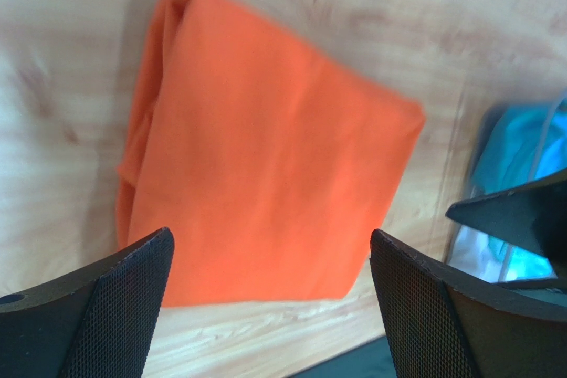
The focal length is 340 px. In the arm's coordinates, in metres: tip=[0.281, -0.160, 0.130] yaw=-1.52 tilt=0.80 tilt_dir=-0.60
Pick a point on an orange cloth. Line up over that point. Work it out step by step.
Orange cloth: pixel (271, 143)
Spot straight below the gripper: (203, 192)
Error right in the picture: about 0.049 m
Error up in the picture: about 0.028 m
Picture right, in the arm's axes = (cos(yaw), sin(yaw)) = (cos(-1.52), sin(-1.52)) = (0.051, -0.999)
Picture up, in the arm's axes = (-sin(yaw), cos(yaw)) = (0.999, 0.051)
Move = error right * picture right + error up * picture up = 0.049 * (0.051, -0.999) + 0.028 * (0.999, 0.051) = (0.030, -0.048) m
Goal = tip + move = (0.281, -0.160) + (0.030, -0.048) = (0.311, -0.208) m
Length of the move = sqrt(0.030^2 + (-0.048)^2) = 0.057 m
Lined up before the move (within 0.02 m)? 0.057 >= 0.02, so no
